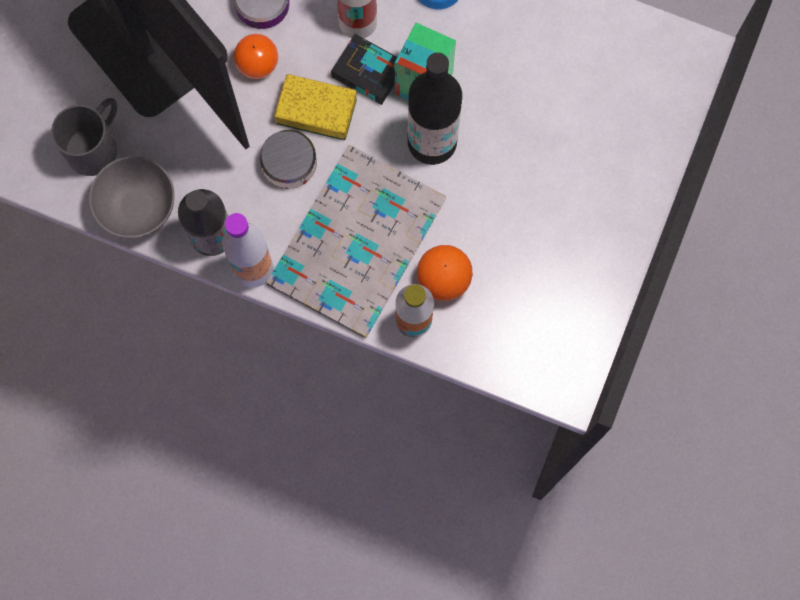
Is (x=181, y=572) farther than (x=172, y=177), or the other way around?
(x=181, y=572)

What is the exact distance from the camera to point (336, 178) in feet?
7.039

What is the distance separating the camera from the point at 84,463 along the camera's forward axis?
2.880 metres

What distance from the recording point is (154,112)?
2175 mm

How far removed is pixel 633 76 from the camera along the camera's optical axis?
86.63 inches

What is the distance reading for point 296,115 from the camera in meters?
2.147

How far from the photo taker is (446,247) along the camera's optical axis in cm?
206.9

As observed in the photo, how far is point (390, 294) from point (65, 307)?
1082 mm

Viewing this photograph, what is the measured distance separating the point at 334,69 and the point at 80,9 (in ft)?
1.352

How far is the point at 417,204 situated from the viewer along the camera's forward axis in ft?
7.008

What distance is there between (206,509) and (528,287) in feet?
3.401

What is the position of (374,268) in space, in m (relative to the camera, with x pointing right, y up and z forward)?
(-0.038, 0.047, 2.112)

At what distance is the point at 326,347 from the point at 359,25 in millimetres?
933

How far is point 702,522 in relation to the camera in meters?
2.854

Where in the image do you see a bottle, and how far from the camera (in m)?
[246, 251], 1.963 m

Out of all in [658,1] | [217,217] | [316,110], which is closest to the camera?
[217,217]

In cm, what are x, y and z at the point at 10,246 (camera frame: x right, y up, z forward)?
(-81.8, 11.2, 298.8)
